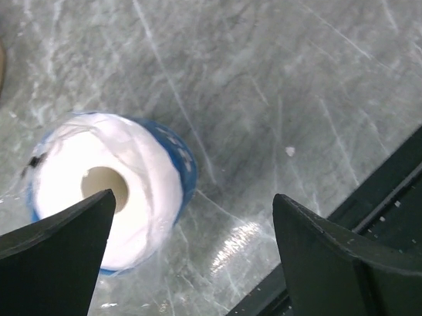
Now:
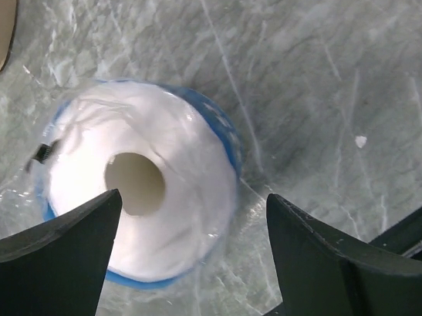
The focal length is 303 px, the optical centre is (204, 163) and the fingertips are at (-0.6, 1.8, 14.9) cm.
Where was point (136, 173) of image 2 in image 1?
[106, 183]
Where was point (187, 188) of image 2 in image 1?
[146, 191]
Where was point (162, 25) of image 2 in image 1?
[125, 72]
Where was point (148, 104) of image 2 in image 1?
[113, 127]
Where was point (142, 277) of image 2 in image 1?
[113, 267]
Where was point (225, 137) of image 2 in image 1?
[173, 151]
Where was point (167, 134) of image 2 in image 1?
[129, 150]
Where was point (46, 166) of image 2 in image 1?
[36, 173]
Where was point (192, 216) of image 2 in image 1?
[151, 215]
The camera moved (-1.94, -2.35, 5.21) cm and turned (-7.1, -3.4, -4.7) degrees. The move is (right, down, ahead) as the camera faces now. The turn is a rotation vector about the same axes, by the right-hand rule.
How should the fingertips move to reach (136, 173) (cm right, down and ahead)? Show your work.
In image 1: (106, 183)
Lens distortion: small
With the camera's turn undone = (106, 183) rotated by (7.1, 3.4, 4.7) degrees = (126, 138)
Shift in y = 138 - 173 = -35 px
Pixels from centre = 138 - 163 = -25 px
Depth = (focal length * move down - pixels from centre * move ahead) / shift = (303 * (-2.35) - (-25) * 5.21) / (-35) = (-712.05 - (-130.25)) / (-35) = -581.8 / (-35) = 16.6 cm
Right of the camera = (x - centre x) * depth / focal length = (136 - 204) * 16.6 / 303 = -3.7 cm
Down from the camera = (y - centre y) * depth / focal length = (173 - 163) * 16.6 / 303 = 0.5 cm
From the fingertips = (right, down, depth) - fingertips = (-3.7, 0.5, 16.6) - (-0.6, 1.8, 14.9) = (-3.1, -1.3, 1.7) cm
Is that point where the fingertips would close? no
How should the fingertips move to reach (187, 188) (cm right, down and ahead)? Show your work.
In image 1: (146, 191)
Lens distortion: small
With the camera's turn undone = (146, 191) rotated by (7.1, 3.4, 4.7) degrees = (164, 149)
Shift in y = 149 - 188 = -39 px
Pixels from centre = 149 - 163 = -14 px
Depth = (focal length * move down - pixels from centre * move ahead) / shift = (303 * (-2.35) - (-14) * 5.21) / (-39) = (-712.05 - (-72.94)) / (-39) = -639.11 / (-39) = 16.4 cm
Right of the camera = (x - centre x) * depth / focal length = (187 - 204) * 16.4 / 303 = -0.9 cm
Down from the camera = (y - centre y) * depth / focal length = (188 - 163) * 16.4 / 303 = 1.4 cm
From the fingertips = (right, down, depth) - fingertips = (-0.9, 1.4, 16.4) - (-0.6, 1.8, 14.9) = (-0.3, -0.4, 1.5) cm
Is that point where the fingertips would close? maybe
